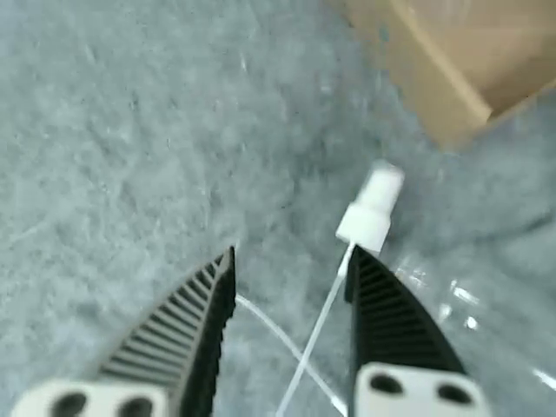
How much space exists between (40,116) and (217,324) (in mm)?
188

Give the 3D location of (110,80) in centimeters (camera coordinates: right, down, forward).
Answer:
(-9.3, -7.3, 21.9)

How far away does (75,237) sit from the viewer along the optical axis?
0.711 ft

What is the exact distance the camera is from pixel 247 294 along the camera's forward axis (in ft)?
0.67

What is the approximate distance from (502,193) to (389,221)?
53 millimetres

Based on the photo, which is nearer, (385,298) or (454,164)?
(385,298)

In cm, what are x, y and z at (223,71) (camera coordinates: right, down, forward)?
(-2.9, -7.5, 20.8)

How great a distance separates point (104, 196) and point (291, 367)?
0.441ft

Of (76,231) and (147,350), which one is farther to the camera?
(76,231)

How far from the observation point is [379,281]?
11.4 centimetres

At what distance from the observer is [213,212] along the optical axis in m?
0.20

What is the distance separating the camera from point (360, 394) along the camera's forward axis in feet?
0.23

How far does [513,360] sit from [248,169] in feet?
0.51

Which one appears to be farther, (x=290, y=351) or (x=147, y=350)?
(x=290, y=351)

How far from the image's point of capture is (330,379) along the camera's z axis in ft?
0.64

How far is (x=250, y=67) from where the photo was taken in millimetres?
206

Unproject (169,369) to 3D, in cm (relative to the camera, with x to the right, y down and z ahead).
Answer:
(-2.2, 3.3, 8.2)

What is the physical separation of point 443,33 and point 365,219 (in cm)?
10.1

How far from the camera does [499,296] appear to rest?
18.4 centimetres

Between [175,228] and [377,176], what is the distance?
10.8cm

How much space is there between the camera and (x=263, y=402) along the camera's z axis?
0.20 meters
